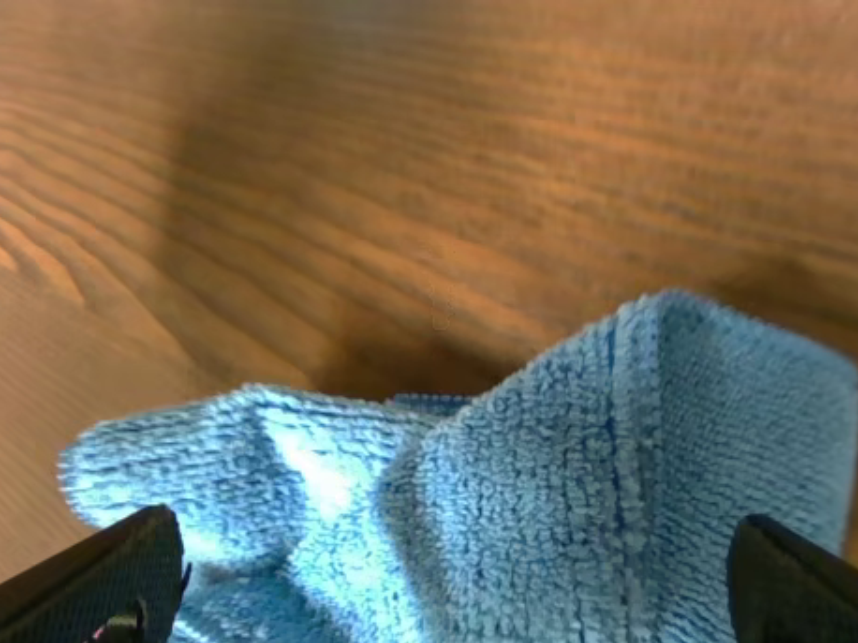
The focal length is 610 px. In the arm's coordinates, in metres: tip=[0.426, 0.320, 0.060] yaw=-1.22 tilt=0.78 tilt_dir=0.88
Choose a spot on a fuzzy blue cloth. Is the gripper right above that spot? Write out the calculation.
Fuzzy blue cloth: pixel (428, 533)
Going straight down, the gripper lands at: (495, 546)
Error right in the image ~ -0.015 m
Error up in the image ~ 0.001 m
Image right, in the arm's axes = (cos(yaw), sin(yaw)) = (cos(-1.22), sin(-1.22)) = (0.344, -0.939)
Image up, in the arm's axes = (-sin(yaw), cos(yaw)) = (0.939, 0.344)
Move = error right * image right + error up * image up = -0.015 * (0.344, -0.939) + 0.001 * (0.939, 0.344) = (-0.004, 0.014) m
New position = tip + move = (0.426, 0.320) + (-0.004, 0.014) = (0.422, 0.334) m
Distance to move = sqrt((-0.004)**2 + 0.014**2) = 0.015 m
Lined up (within 0.02 m)? 0.015 < 0.02, so yes
